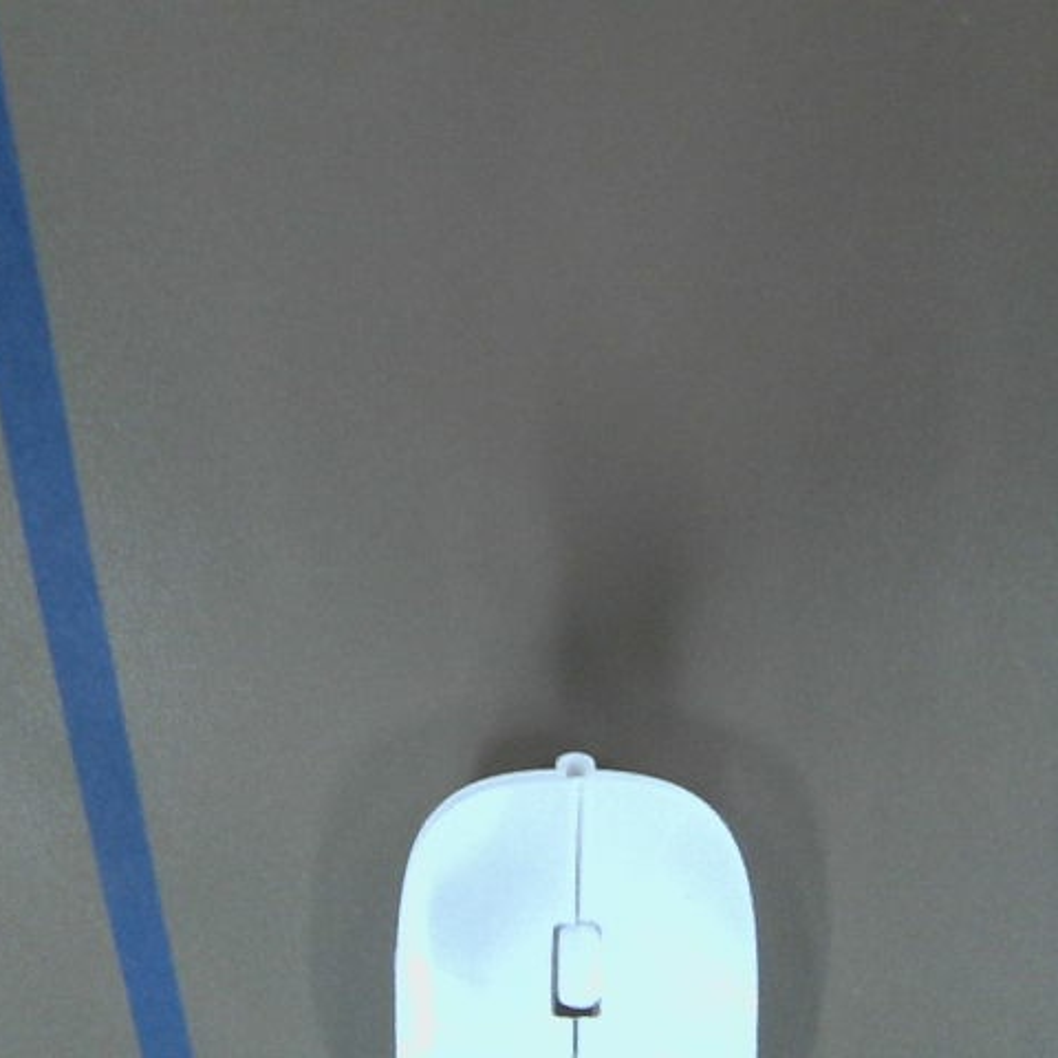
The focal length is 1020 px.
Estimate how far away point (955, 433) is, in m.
0.154
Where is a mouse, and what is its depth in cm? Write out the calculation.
Position in the image: (576, 913)
Endpoints: (400, 904), (752, 904)
Apparent size = 752 - 400 = 352 px
Physical size ≈ 5.5 cm
Depth = focal length × physical size / apparent size = 1020 × 5.5 / 352 = 15.9 cm
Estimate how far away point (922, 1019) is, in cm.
19.4
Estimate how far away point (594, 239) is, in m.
0.146
